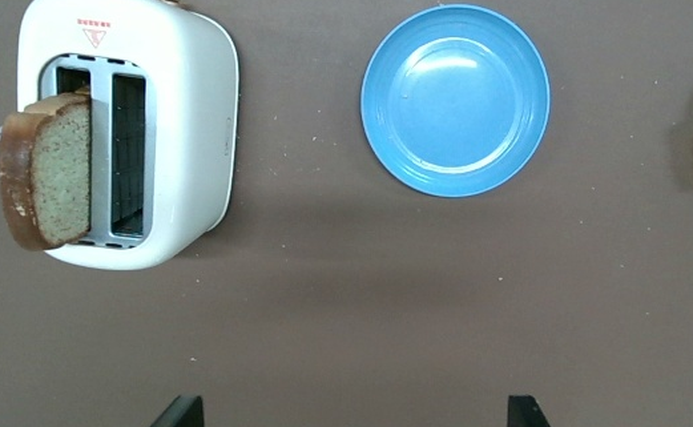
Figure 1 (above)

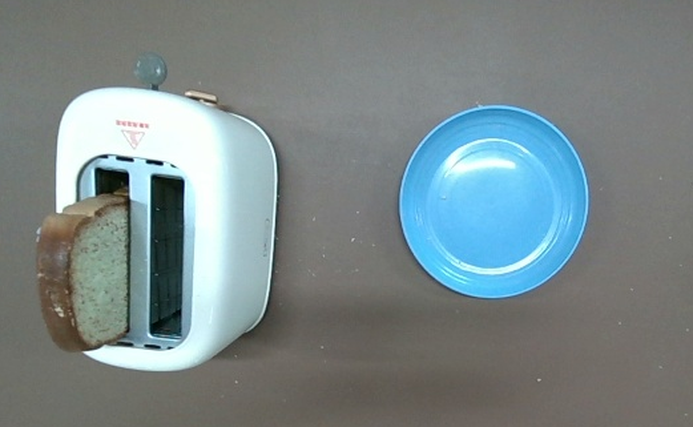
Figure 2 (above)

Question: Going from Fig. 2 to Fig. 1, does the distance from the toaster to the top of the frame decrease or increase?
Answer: Decrease

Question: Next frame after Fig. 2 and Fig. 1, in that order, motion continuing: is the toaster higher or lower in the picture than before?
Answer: Higher

